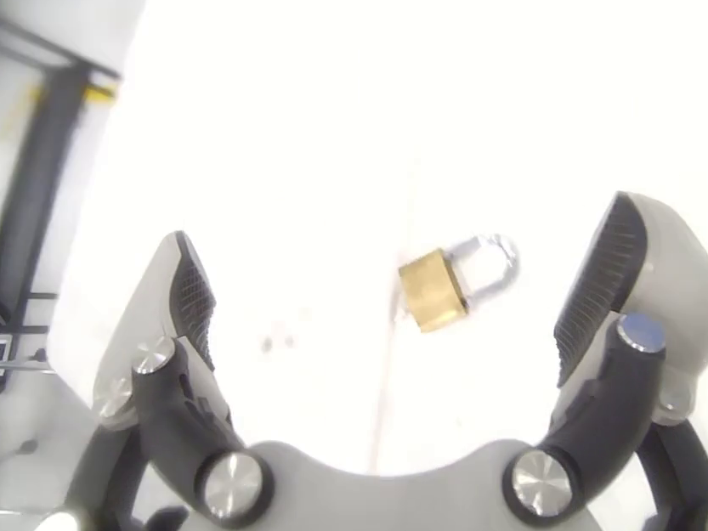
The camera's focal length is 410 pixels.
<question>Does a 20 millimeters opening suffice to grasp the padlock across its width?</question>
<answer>No</answer>
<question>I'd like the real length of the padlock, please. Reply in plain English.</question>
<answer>Lengthwise, the padlock comes in at around 76 millimeters.</answer>
